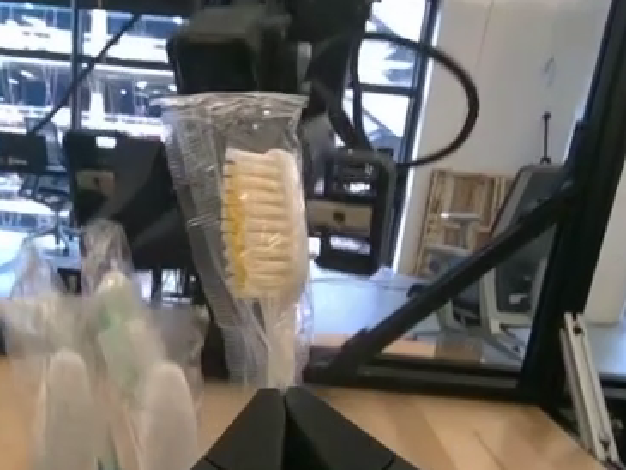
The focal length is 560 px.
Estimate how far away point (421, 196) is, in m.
4.003
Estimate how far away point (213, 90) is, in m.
0.264
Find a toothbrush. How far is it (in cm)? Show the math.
Position in the image: (263, 227)
Endpoints: (228, 270), (308, 264)
Apparent size = sqrt((308 - 228)^2 + (270 - 264)^2) = 80 px
Physical size: about 1.8 cm
Distance from the camera = focal length * physical size / apparent size = 560 * 1.8 / 80 = 12.6 cm
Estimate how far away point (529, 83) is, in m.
3.796
